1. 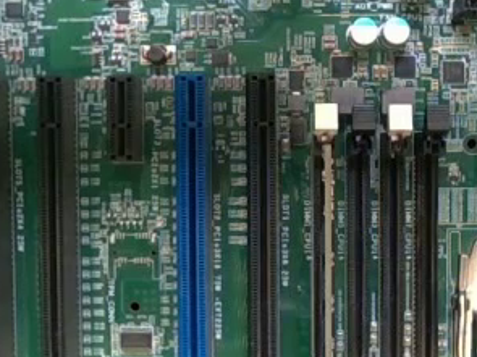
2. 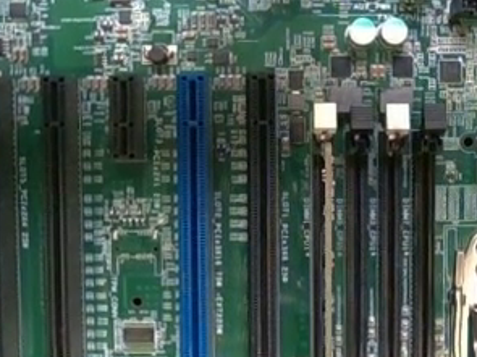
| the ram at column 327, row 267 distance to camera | 7.7 inches |
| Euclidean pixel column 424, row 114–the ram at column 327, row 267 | 2.2 inches |
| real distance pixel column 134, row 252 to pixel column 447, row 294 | 3.9 inches |
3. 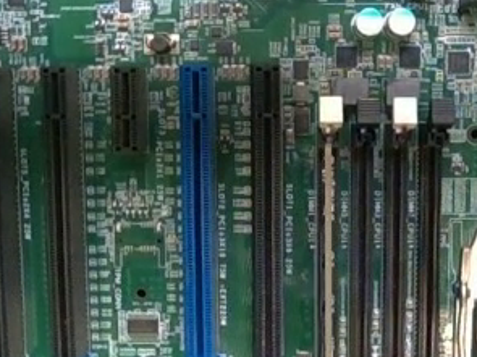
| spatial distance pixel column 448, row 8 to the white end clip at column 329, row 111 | 2.1 inches |
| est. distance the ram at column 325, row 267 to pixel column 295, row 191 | 1.0 inches |
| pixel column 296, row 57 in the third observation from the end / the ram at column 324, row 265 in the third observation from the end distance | 2.5 inches |
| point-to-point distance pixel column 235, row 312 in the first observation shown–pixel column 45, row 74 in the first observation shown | 3.7 inches |
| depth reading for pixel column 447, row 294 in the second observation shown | 7.6 inches |
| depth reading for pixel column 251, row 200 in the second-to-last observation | 7.7 inches |
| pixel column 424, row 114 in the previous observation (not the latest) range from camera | 6.9 inches |
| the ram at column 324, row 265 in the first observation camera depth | 7.6 inches |
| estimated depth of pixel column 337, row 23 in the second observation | 7.7 inches |
